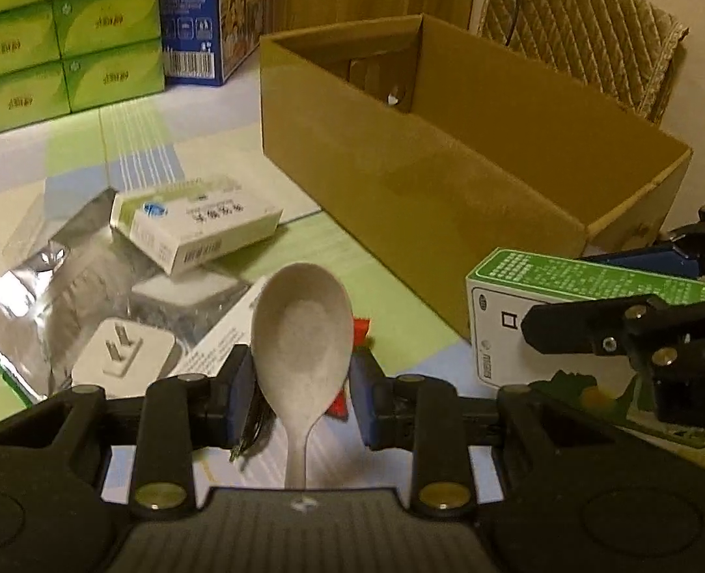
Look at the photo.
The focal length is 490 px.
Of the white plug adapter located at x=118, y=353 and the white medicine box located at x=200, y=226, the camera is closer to the white plug adapter.
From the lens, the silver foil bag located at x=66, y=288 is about 0.28 m away.
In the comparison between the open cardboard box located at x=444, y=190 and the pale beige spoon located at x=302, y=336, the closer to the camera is the pale beige spoon.
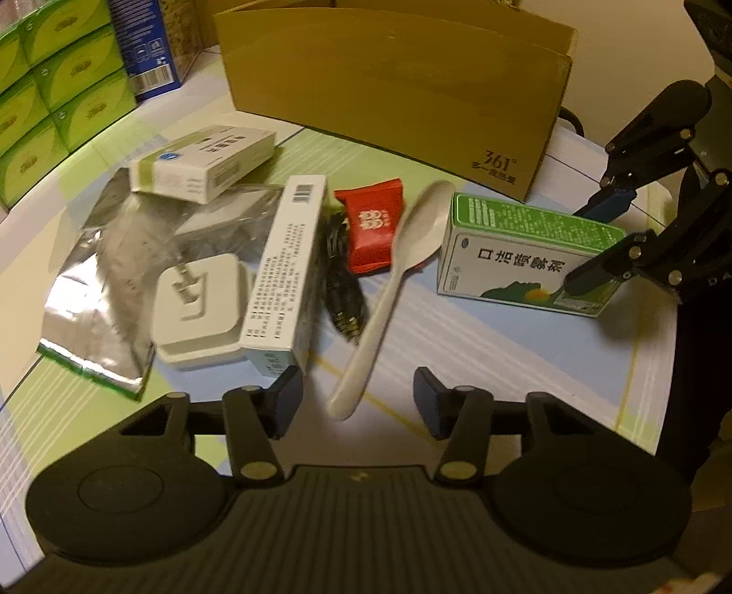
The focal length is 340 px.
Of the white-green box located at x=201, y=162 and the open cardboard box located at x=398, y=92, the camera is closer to the white-green box.
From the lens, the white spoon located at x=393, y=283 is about 0.20 m away.
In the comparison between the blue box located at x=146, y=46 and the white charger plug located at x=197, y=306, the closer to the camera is the white charger plug.
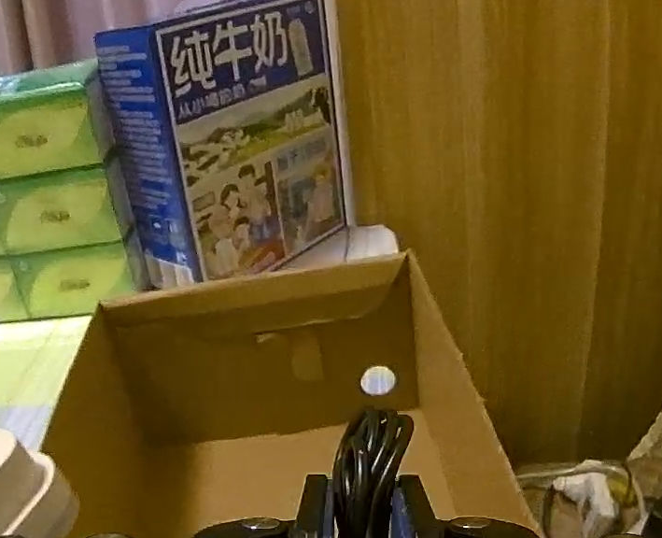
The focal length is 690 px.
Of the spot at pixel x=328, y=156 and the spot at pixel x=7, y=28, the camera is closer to the spot at pixel x=328, y=156.
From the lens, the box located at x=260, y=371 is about 0.47 m away.
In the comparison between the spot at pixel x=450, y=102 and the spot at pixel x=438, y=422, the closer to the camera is the spot at pixel x=438, y=422.
